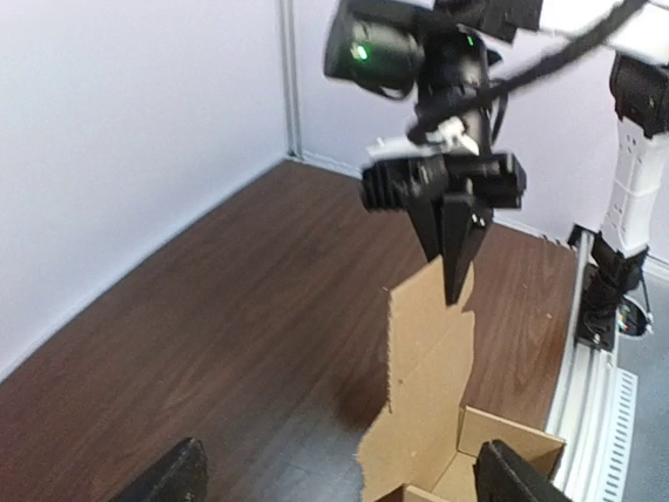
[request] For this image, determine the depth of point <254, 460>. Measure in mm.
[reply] 387 millimeters
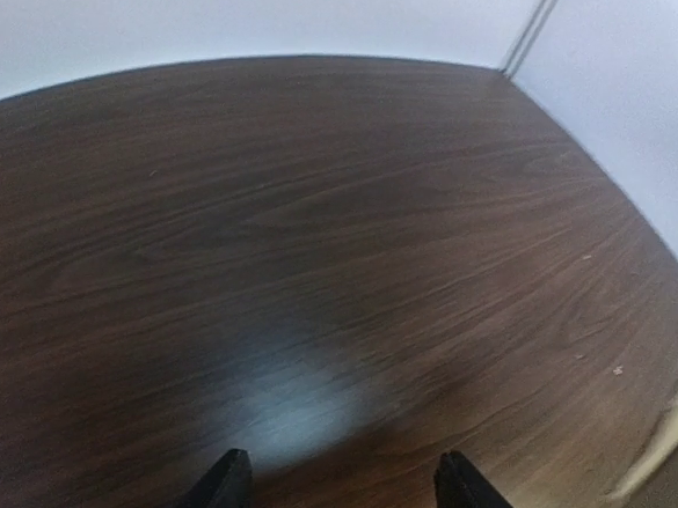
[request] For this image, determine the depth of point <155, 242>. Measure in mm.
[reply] 244 millimeters
